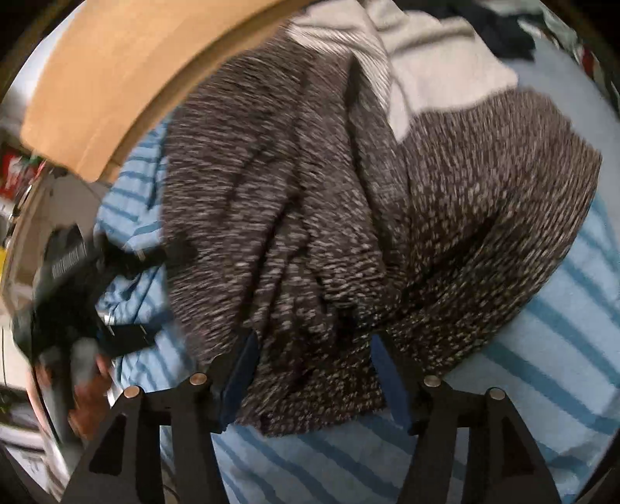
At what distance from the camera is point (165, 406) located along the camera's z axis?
5.9 centimetres

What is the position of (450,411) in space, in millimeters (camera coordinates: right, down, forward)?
(44, 46, 54)

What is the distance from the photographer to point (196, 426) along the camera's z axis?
0.169ft

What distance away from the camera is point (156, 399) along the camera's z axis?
6.2cm

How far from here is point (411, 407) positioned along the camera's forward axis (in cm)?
6.2

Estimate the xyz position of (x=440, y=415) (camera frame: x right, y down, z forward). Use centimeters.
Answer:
(4.0, 4.6, 5.3)

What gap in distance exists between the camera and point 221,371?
8.1 cm

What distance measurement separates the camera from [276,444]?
17.3 cm

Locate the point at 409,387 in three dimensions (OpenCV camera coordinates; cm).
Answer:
(3.5, 4.3, 7.0)

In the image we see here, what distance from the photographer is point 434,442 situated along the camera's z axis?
4.4 cm

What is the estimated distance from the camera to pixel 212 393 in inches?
2.76

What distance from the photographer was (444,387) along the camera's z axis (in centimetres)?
6.7
